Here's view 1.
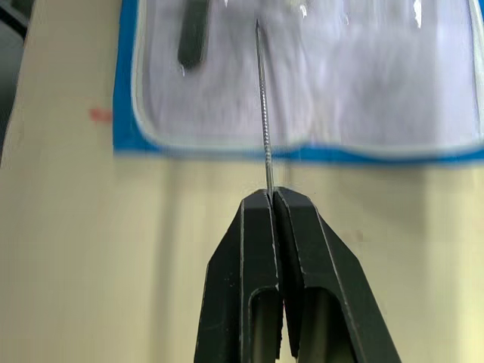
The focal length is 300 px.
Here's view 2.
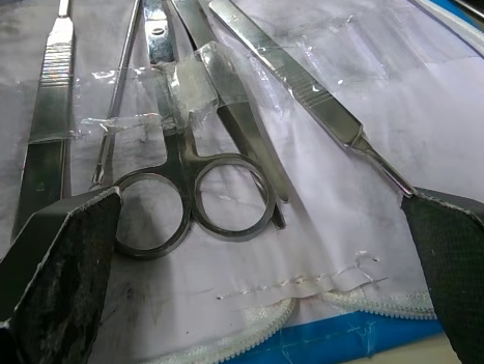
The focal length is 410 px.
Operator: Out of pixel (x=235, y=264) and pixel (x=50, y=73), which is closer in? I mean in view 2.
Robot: Pixel (x=235, y=264) is nearer the lens.
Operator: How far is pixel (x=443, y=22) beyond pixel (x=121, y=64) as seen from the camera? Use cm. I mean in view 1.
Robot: Something like 3.2 centimeters.
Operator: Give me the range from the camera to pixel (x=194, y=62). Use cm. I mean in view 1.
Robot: Close to 13.1 centimeters.
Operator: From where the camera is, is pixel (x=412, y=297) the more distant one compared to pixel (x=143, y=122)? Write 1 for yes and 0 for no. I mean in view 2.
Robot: 0
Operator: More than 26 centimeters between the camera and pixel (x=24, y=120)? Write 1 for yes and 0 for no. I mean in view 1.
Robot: 0
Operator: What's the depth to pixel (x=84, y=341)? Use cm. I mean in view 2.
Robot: Maybe 7.1 centimeters.
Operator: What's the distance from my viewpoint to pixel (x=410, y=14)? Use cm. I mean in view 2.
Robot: It's 14.0 centimeters away.
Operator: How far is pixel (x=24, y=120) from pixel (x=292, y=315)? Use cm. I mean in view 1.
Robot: About 12.4 centimeters apart.
